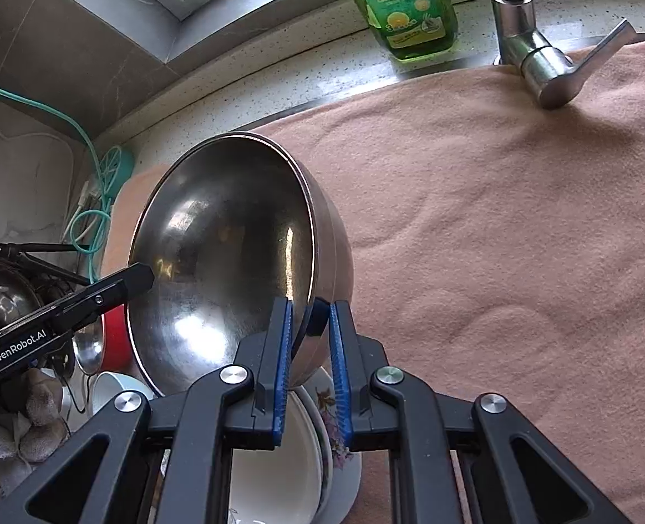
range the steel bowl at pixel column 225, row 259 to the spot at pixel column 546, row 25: 38.3 cm
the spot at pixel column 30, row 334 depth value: 11.7 cm
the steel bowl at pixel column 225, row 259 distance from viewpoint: 19.0 cm
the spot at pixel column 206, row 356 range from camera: 17.8 cm
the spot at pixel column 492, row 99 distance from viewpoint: 22.7 cm
